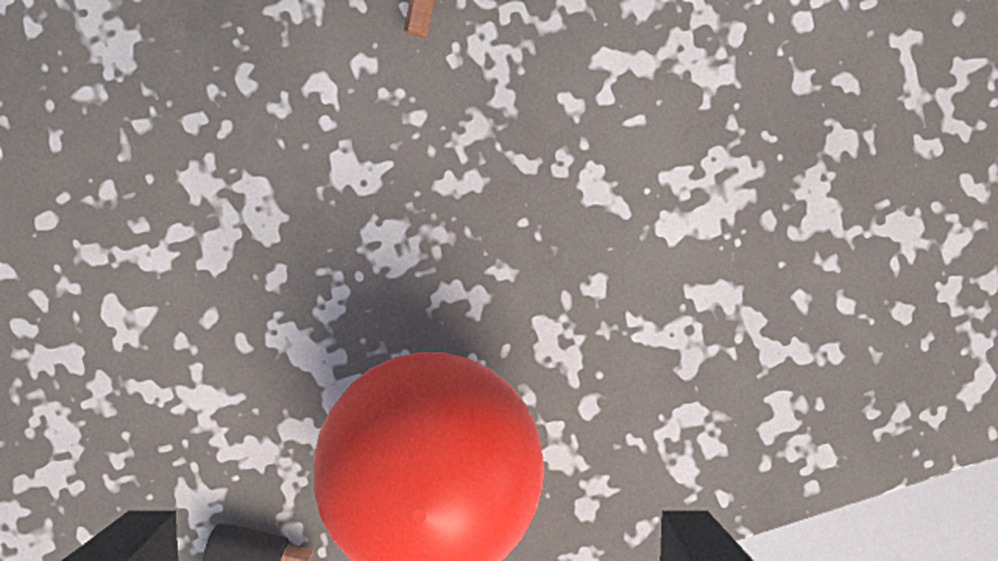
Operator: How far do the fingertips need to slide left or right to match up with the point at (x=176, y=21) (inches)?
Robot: left by 3.4 inches
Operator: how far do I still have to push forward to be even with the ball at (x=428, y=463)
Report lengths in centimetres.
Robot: 6.1 centimetres
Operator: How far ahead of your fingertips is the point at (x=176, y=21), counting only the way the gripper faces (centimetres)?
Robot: 12.6 centimetres
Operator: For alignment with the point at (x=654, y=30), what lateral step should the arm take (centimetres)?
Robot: right by 6.5 centimetres
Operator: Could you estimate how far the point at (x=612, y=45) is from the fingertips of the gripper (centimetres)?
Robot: 17.1 centimetres
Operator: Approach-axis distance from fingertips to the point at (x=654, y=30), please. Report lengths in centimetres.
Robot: 12.6 centimetres
